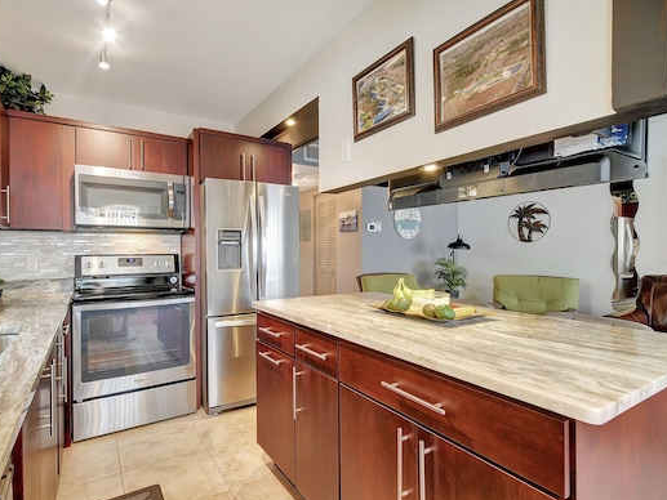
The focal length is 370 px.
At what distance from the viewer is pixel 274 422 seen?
1933 millimetres

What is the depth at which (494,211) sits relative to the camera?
17.8 ft

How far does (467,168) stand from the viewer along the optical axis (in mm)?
1890

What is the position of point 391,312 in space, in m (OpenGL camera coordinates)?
(0.27, -0.30, -1.81)

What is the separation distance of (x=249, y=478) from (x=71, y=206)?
7.42 feet

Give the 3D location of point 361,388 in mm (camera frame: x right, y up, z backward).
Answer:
(99, -502, -1369)

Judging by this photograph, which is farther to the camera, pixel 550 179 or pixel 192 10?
pixel 192 10

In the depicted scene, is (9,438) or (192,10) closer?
(9,438)

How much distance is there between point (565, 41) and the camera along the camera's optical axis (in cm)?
134

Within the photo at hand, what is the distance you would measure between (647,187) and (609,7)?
3623mm

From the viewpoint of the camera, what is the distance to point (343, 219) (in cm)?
533

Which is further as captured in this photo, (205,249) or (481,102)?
(205,249)

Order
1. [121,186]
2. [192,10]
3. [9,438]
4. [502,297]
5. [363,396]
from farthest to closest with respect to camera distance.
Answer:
[502,297], [121,186], [192,10], [363,396], [9,438]

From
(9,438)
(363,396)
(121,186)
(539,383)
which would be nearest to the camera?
(9,438)

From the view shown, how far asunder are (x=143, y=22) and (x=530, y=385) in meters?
2.70

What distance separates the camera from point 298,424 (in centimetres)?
172

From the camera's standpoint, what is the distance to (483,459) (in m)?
0.97

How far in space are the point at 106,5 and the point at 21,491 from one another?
2.31 meters

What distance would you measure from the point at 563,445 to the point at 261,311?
1.53m

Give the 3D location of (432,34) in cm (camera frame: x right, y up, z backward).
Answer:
(47, 105, -182)

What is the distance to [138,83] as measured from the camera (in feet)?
9.66

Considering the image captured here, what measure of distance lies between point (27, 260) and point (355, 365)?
283 centimetres

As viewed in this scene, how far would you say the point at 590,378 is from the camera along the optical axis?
0.94 m
